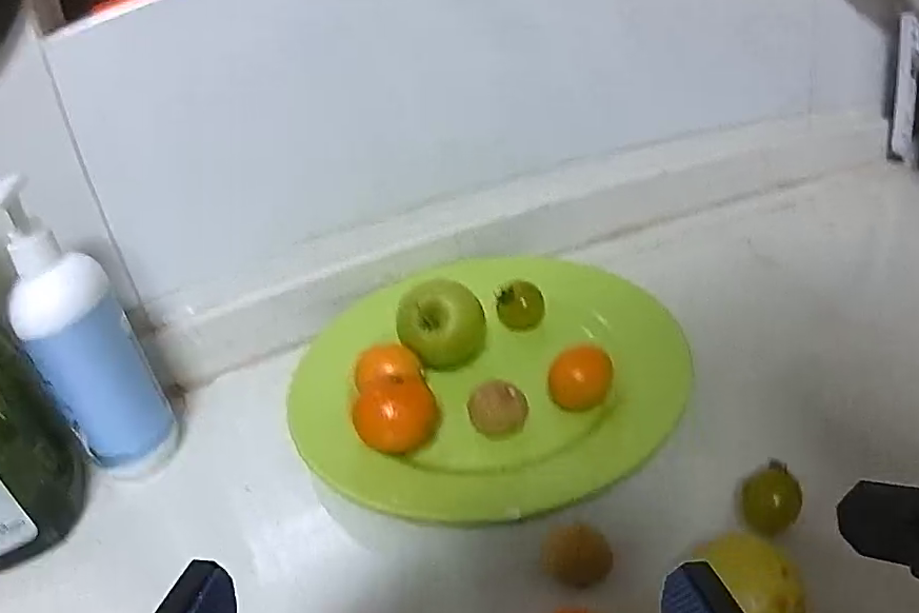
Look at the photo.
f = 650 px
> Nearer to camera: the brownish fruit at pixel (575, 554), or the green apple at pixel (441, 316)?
I'd say the brownish fruit.
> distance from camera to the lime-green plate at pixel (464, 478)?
29.9cm, roughly.
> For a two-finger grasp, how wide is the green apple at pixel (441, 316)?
That'd be about 5.1cm.
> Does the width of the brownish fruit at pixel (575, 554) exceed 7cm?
Nope
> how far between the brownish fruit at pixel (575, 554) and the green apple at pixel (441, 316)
roughly 15.8cm
